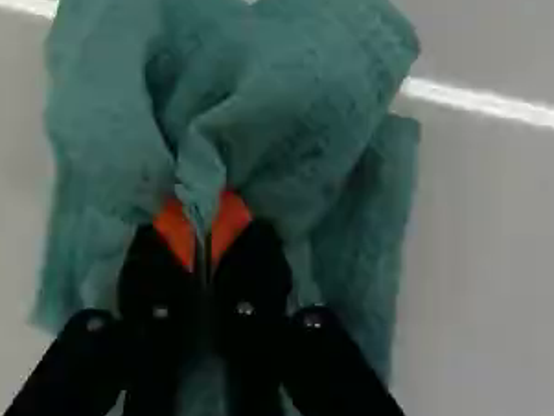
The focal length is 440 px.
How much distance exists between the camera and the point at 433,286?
0.234 m

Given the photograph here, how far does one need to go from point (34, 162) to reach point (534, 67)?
26.9 cm

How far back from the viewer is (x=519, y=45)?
0.251 meters

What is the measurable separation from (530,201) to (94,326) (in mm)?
216

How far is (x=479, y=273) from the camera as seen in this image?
238 millimetres

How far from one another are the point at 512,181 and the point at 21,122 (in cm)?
25.3

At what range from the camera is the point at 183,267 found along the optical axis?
118 millimetres

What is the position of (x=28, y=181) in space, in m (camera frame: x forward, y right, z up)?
(0.207, -0.126, 0.012)

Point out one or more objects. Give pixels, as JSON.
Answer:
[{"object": "towel", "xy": [302, 72]}]

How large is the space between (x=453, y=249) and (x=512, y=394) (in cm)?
6.7

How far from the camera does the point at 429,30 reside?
0.802ft

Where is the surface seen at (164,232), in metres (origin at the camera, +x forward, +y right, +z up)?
(0.121, -0.031, -0.007)

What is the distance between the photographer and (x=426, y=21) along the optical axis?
244mm

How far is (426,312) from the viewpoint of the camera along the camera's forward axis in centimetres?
23.3

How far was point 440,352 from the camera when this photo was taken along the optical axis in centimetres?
23.2
